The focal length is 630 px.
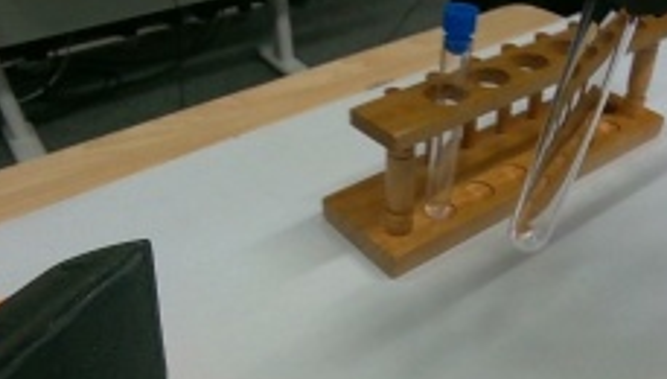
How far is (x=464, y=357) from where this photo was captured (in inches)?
11.17

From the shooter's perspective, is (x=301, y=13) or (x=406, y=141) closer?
(x=406, y=141)

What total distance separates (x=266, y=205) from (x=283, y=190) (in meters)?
0.017

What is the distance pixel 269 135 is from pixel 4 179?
187 millimetres

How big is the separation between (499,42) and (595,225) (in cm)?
31.0

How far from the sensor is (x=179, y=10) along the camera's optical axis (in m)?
2.269

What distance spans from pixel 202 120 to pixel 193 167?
102 millimetres

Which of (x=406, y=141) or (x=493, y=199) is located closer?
(x=406, y=141)

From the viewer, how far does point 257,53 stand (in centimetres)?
212.6

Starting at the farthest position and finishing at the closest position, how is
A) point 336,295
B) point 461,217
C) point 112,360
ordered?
1. point 461,217
2. point 336,295
3. point 112,360

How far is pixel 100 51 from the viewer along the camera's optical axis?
7.185 feet

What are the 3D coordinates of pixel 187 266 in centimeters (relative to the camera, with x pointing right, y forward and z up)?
(-7.7, 35.1, -4.2)

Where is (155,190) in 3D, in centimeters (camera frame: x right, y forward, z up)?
(-10.9, 41.2, -0.2)

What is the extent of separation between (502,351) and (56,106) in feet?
6.075

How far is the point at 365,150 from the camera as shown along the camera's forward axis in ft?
1.429

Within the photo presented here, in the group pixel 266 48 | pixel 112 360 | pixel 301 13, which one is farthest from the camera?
pixel 301 13

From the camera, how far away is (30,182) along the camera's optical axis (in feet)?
1.528

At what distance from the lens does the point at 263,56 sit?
2090 mm

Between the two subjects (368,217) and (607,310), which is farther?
(368,217)

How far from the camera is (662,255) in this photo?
0.329 meters

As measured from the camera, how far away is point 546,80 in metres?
0.328

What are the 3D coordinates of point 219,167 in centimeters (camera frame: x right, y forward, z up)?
(-7.3, 43.1, 1.4)

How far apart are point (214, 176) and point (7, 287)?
133mm
